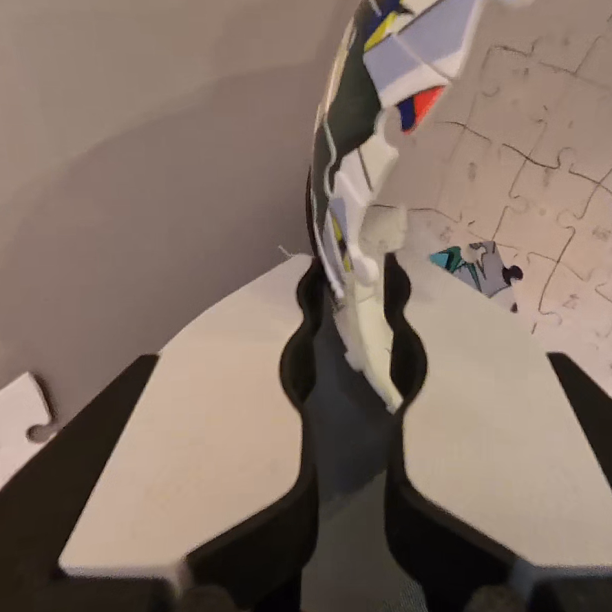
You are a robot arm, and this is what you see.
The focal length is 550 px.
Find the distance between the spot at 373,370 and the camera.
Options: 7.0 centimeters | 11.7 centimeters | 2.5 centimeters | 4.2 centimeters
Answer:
11.7 centimeters
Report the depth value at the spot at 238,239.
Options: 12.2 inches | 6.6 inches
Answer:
6.6 inches
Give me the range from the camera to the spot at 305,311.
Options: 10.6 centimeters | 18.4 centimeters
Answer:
10.6 centimeters
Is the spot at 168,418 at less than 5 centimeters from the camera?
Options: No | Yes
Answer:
No
